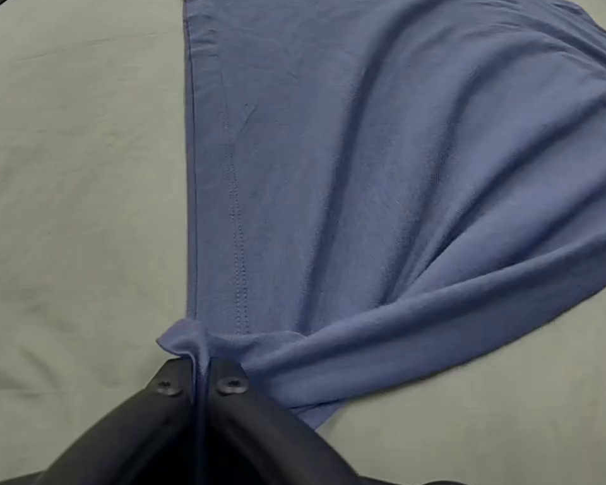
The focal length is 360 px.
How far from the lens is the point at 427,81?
0.718 ft

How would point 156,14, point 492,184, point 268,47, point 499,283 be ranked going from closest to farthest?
1. point 499,283
2. point 492,184
3. point 268,47
4. point 156,14

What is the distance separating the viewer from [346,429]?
4.64 inches

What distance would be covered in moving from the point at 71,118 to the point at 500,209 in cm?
25.5

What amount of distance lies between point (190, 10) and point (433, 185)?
10.77 inches

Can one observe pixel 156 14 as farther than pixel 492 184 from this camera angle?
Yes

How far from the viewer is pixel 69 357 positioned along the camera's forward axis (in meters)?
0.114

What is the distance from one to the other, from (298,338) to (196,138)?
12.0cm

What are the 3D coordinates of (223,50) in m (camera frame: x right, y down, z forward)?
(-0.053, -0.143, 0.236)

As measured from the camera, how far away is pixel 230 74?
218 millimetres

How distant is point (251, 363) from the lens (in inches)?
4.57

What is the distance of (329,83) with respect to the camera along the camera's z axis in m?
0.215

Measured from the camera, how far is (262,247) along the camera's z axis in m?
0.150

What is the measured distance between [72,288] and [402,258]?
0.461ft

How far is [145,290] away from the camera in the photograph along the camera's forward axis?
13.4 cm

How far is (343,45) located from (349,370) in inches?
8.86

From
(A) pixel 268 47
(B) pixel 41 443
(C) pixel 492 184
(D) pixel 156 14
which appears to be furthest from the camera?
(D) pixel 156 14

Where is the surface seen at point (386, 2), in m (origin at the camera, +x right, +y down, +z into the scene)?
(0.094, -0.220, 0.289)

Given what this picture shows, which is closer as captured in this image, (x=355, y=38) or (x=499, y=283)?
(x=499, y=283)

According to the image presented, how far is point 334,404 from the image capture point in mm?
119

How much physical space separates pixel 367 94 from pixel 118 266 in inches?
6.88

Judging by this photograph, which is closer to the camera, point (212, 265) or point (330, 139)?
point (212, 265)

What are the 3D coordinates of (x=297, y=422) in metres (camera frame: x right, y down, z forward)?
(0.001, 0.043, 0.080)
